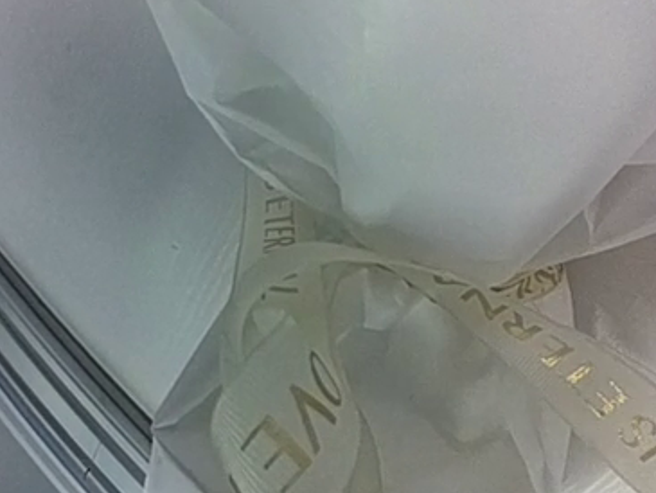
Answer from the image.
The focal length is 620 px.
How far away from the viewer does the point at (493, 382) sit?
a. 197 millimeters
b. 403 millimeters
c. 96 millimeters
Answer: a
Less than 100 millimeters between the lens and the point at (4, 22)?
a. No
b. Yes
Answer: a
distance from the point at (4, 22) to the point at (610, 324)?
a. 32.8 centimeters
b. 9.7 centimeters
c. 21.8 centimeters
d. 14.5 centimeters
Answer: a
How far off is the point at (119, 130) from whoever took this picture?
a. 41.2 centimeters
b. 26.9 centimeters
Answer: b
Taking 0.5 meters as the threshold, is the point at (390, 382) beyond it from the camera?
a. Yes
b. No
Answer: b
